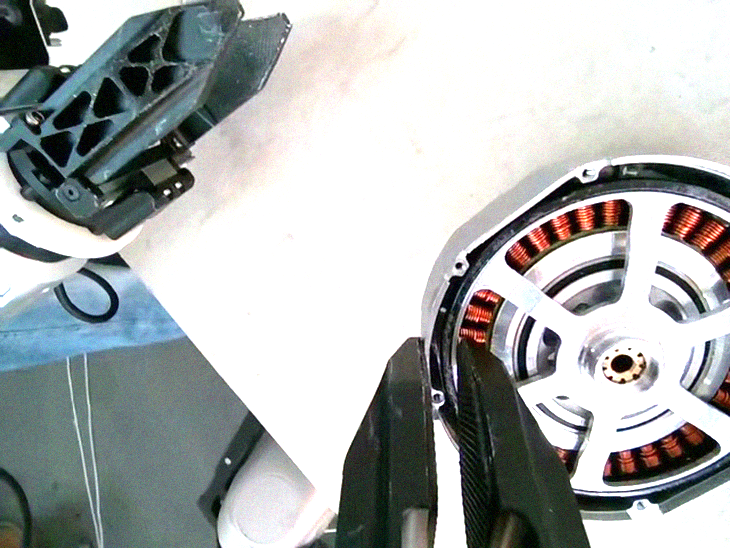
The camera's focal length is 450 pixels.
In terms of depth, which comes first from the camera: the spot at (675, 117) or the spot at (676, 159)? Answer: spot at (676, 159)
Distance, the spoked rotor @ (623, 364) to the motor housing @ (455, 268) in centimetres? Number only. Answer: 3.9
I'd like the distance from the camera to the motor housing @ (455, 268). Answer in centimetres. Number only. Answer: 9.6
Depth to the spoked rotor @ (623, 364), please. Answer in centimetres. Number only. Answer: 9.2
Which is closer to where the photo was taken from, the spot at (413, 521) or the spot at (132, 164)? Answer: spot at (413, 521)
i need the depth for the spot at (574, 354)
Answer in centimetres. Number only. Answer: 9.3
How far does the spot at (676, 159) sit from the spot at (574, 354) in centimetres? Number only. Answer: 4.2
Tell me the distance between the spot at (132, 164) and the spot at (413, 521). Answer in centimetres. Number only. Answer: 13.4
